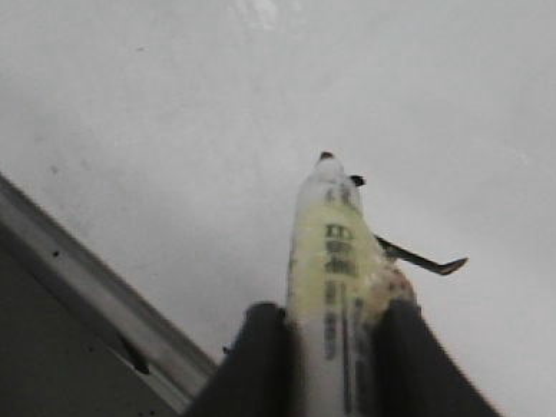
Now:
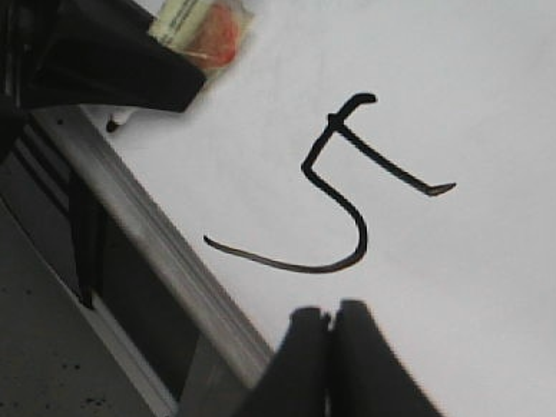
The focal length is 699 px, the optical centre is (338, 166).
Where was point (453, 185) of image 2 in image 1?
[465, 259]
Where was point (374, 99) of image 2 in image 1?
[363, 181]
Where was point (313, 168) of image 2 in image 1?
hidden
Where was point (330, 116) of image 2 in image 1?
hidden
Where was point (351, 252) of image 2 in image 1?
hidden
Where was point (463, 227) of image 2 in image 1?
[485, 301]
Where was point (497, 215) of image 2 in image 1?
[518, 284]
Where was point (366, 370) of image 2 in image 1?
on the gripper
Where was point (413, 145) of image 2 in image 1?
[413, 223]
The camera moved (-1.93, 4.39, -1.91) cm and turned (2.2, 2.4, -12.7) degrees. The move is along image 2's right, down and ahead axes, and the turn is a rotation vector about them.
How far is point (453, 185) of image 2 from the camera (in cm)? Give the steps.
Same point in image 1: (465, 259)
Lens distortion: small
Corrected for the turn = (465, 259) rotated by (-2.2, -2.4, 12.7) degrees = (409, 308)
Disparity in y = 308 − 185 = 123 px
Pixels from centre = 308 − 166 = 142 px
Depth = (focal length × move down − pixels from centre × move ahead) / disparity = (699 × 4.39 − 142 × (-1.91)) / 123 = (3068.61 − (-271.22)) / 123 = 3339.83 / 123 = 27.2 cm
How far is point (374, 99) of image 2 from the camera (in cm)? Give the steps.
Same point in image 1: (363, 181)
Lens distortion: small
Corrected for the turn = (363, 181) rotated by (-2.2, -2.4, 12.7) degrees = (327, 210)
Disparity in y = 210 − 99 = 111 px
Pixels from centre = 210 − 166 = 44 px
Depth = (focal length × move down − pixels from centre × move ahead) / disparity = (699 × 4.39 − 44 × (-1.91)) / 111 = (3068.61 − (-84.04)) / 111 = 3152.65 / 111 = 28.4 cm
